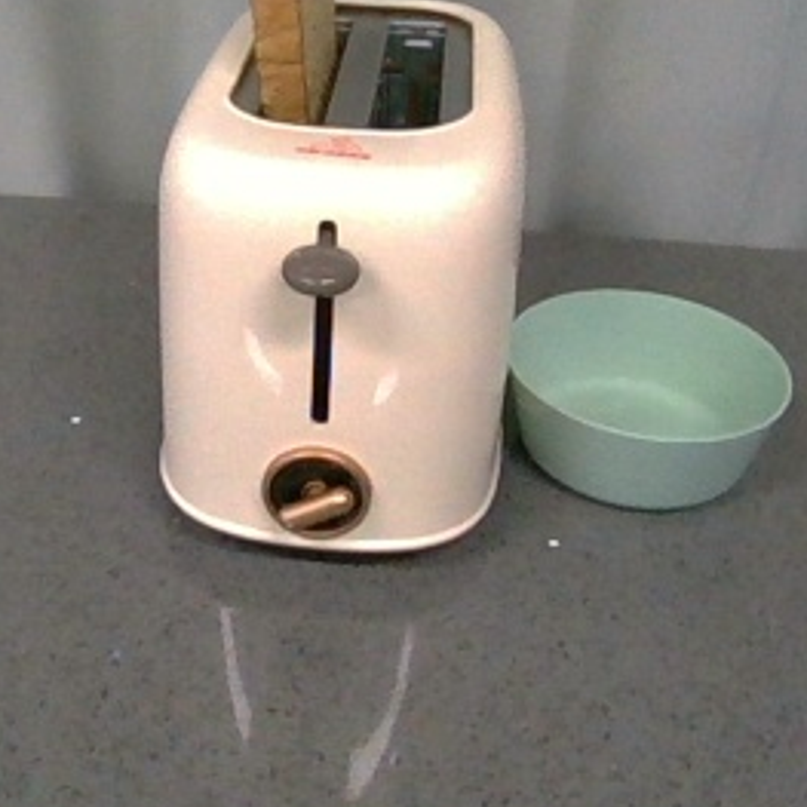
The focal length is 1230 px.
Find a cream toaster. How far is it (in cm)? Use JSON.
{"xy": [342, 250], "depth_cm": 37.7}
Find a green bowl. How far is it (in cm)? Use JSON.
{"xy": [648, 400], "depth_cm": 57.2}
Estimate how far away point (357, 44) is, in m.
0.53
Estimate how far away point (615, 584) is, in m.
0.47
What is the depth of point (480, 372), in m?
0.43
